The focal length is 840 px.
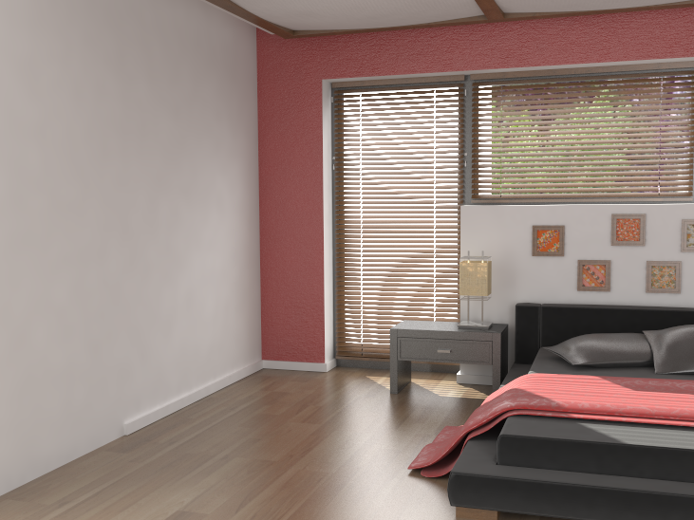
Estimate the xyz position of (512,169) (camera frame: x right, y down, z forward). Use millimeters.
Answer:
(1130, -621, 5828)

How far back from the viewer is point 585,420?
358cm

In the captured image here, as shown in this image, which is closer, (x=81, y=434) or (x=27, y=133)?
(x=27, y=133)

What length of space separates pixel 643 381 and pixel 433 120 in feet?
8.44

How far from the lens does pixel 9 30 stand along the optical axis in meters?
3.56

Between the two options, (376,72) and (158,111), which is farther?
(376,72)

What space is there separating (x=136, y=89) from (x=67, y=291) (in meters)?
1.23

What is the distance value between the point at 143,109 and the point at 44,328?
4.70 feet

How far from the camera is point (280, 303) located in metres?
6.20

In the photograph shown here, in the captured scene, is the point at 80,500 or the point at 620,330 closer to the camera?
the point at 80,500

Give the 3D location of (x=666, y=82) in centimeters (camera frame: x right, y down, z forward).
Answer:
(207, -115, 555)

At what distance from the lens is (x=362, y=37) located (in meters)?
5.88

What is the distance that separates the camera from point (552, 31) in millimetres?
5508

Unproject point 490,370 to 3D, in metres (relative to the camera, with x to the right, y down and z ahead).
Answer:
(0.96, 0.74, 5.68)

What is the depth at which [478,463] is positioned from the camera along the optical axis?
3389 mm

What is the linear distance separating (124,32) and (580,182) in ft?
10.2

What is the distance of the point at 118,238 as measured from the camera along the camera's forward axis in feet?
14.4

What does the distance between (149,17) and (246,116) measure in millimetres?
1375

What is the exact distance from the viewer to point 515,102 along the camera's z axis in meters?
5.78

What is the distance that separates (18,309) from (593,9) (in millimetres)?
3693

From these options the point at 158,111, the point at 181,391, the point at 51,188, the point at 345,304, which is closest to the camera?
the point at 51,188

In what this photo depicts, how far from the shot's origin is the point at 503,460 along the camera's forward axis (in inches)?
133

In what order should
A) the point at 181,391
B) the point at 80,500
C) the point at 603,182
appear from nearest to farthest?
the point at 80,500, the point at 181,391, the point at 603,182
